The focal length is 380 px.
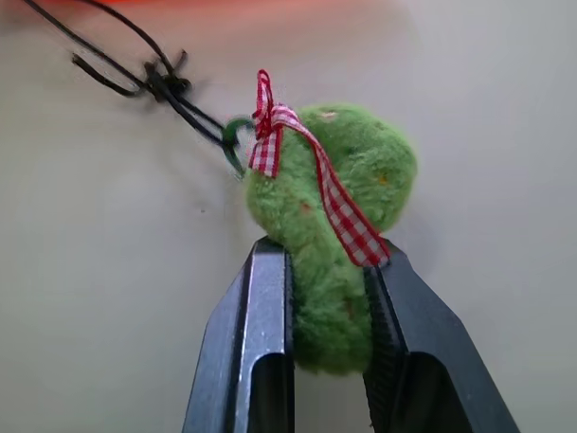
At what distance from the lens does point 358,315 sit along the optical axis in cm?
7.0

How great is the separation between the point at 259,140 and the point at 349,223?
31 millimetres

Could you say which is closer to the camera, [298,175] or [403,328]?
[403,328]

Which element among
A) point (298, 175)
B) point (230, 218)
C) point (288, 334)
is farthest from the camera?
point (230, 218)

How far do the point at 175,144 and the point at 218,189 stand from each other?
26 millimetres

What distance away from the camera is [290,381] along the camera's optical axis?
0.061 m

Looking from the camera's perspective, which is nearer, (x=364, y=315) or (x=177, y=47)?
(x=364, y=315)

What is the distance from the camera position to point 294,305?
7.1cm

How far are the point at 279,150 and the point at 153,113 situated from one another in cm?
7.8

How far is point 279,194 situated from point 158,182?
0.064 m

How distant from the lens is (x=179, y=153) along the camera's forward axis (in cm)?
13.7

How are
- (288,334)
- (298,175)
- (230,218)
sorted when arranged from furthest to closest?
(230,218)
(298,175)
(288,334)

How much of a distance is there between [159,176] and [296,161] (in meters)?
0.063

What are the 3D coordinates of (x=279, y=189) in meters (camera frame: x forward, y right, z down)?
(0.085, -0.002, -0.006)

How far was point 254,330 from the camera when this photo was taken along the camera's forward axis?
6.1 cm

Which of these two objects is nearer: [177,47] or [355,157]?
[355,157]

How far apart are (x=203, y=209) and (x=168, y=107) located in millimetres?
49

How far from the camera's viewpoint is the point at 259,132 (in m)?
0.094

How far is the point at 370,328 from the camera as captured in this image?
7.0cm

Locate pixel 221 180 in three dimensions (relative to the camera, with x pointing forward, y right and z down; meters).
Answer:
(0.133, -0.024, -0.013)

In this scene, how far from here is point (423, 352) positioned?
0.060 m

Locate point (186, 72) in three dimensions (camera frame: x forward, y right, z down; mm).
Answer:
(154, -42, -60)

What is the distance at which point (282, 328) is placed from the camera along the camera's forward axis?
6.1 cm
